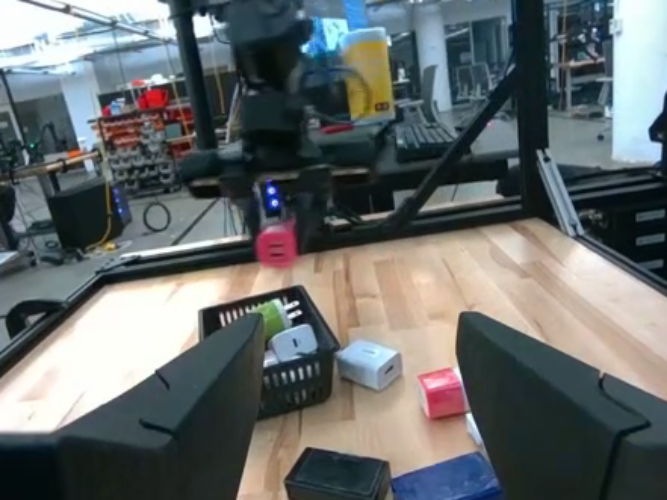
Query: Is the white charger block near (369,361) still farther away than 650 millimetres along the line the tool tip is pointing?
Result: No.
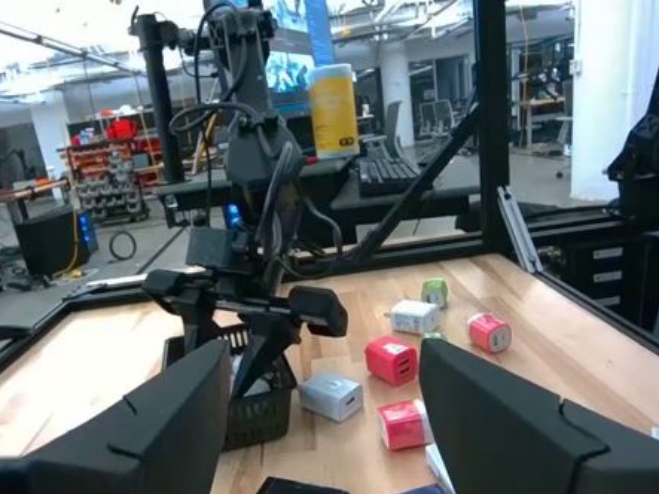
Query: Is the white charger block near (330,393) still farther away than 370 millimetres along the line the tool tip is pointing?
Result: No.
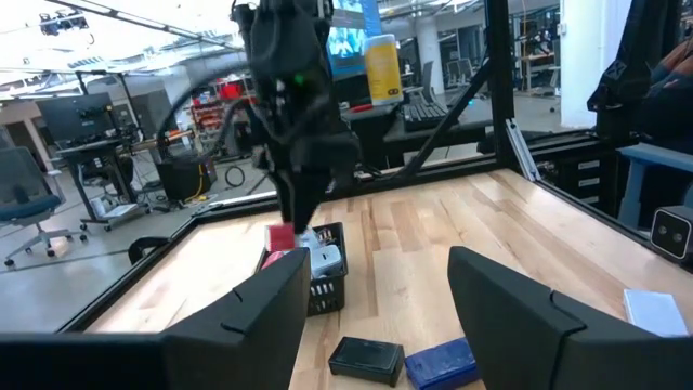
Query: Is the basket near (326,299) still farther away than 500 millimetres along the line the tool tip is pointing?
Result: No.
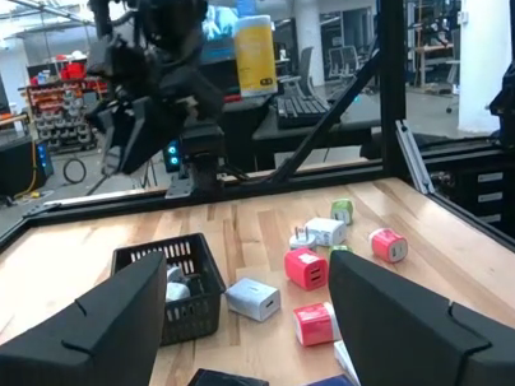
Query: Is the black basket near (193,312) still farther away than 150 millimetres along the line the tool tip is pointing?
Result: Yes.
